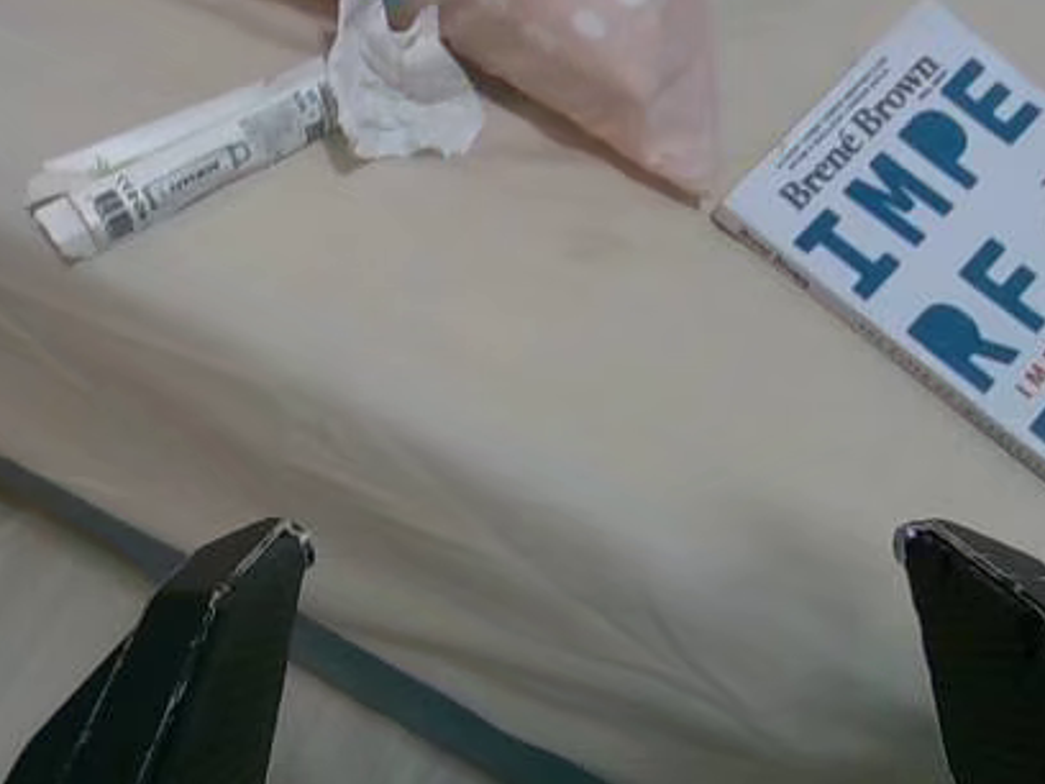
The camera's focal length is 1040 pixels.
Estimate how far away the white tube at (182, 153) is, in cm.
41.5
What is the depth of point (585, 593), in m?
0.39
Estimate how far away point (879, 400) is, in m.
0.43
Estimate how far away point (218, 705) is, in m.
0.08
